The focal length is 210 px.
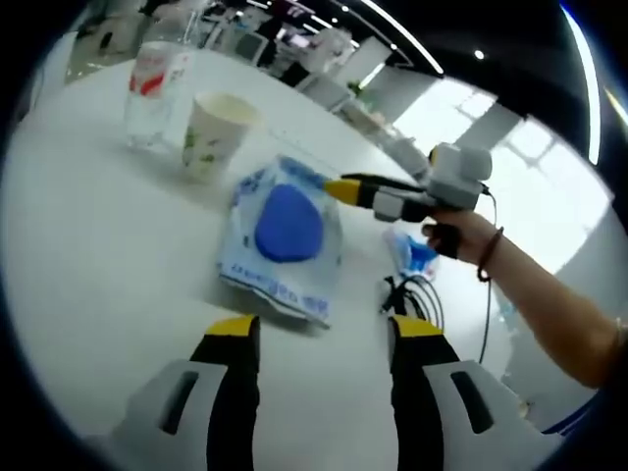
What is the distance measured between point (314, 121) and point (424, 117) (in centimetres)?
384.8

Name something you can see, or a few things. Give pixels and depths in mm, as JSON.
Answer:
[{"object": "wipes pack", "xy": [280, 235], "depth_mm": 192}]

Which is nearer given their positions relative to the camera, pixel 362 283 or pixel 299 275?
pixel 299 275

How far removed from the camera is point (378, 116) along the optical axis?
2915 mm

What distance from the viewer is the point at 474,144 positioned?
7.256 feet

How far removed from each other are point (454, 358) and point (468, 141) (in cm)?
335.7

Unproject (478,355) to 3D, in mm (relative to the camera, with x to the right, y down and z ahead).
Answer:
(405, 326, 351)

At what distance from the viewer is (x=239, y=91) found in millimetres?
389

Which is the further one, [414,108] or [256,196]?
[414,108]

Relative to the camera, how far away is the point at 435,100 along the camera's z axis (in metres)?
3.110

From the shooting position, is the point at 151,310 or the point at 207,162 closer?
the point at 151,310

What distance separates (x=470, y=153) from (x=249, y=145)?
0.283 meters

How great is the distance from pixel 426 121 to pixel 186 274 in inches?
167.86

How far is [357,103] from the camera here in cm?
274.4

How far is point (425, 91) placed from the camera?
3.385 m

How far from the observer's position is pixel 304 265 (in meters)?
0.196

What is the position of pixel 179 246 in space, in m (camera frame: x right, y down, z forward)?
(-0.109, 0.013, 0.131)

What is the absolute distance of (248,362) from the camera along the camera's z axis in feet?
0.233
